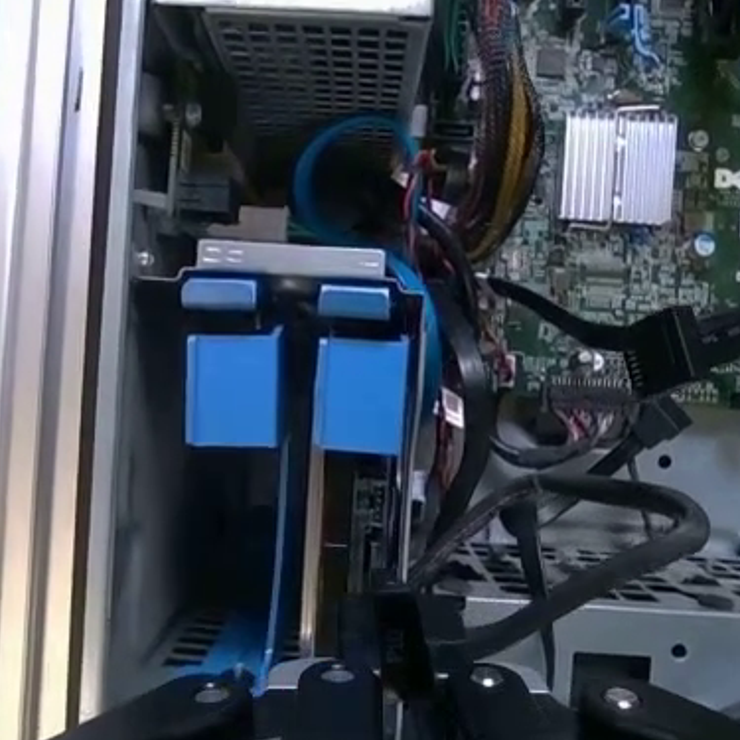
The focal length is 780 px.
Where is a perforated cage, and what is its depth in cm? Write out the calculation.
Location: (302, 72)
Edges: (229, 73), (418, 82)
Apparent span = sqrt((418 - 229)^2 + (82 - 73)^2) = 189 px
Real span: about 5.0 cm
Depth = focal length * real span / apparent span = 780 * 5.0 / 189 = 20.6 cm
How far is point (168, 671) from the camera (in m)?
0.220
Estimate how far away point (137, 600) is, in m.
0.212
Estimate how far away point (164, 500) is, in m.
0.231
